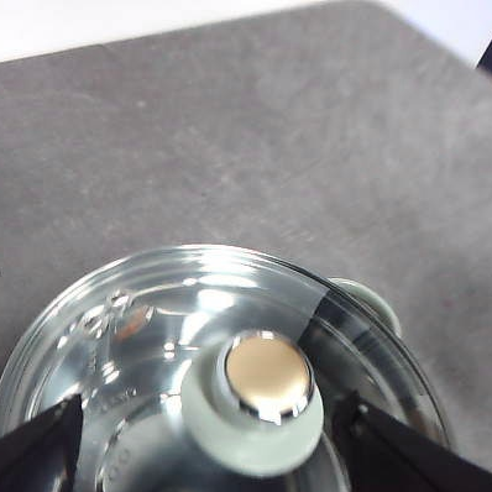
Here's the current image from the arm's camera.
Q: gap between jaw tips and the lid at pixel x=208, y=357?
A: approximately 14.0 centimetres
